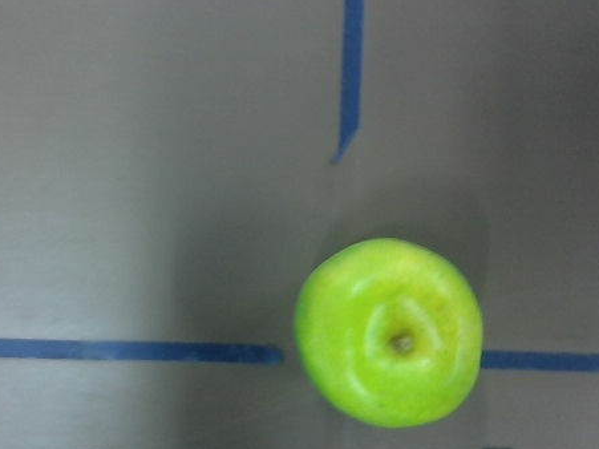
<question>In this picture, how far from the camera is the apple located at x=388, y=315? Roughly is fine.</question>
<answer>26 cm</answer>
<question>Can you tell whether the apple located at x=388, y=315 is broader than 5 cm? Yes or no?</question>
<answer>yes</answer>
